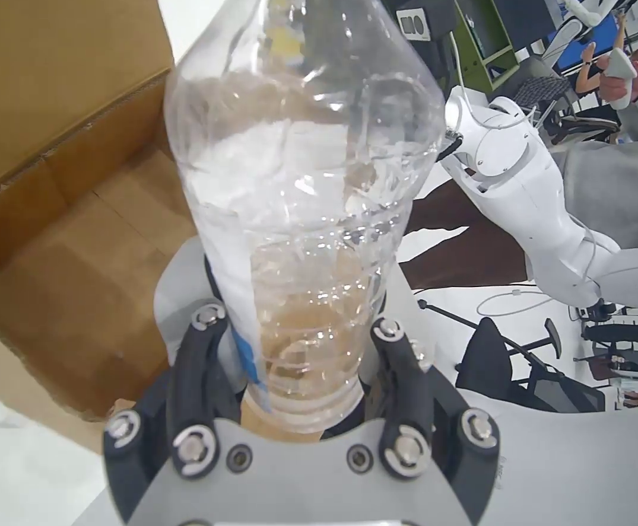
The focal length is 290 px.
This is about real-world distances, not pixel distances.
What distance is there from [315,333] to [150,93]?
0.321m

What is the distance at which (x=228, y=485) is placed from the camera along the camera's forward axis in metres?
0.052

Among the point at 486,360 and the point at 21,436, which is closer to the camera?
the point at 21,436

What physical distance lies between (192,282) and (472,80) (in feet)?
3.213

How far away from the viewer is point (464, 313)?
7.148 feet

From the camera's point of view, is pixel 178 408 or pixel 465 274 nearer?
pixel 178 408

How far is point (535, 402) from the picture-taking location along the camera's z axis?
1406mm

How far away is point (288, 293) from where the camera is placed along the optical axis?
7.6 centimetres

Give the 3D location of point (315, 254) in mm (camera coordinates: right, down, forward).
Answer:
(-1, -2, 70)

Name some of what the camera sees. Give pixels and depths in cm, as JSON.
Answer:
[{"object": "bottle", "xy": [303, 181], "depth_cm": 6.2}]

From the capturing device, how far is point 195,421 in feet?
0.203

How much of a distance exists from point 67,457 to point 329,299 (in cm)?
44.7

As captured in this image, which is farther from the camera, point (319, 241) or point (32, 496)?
point (32, 496)

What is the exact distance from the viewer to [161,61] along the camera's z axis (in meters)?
0.257

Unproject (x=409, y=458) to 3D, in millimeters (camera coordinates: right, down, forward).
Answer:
(18, 39, 56)

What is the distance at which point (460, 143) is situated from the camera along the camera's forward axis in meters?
0.366

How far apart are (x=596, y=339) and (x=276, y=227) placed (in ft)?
17.961

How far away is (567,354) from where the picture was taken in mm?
3596
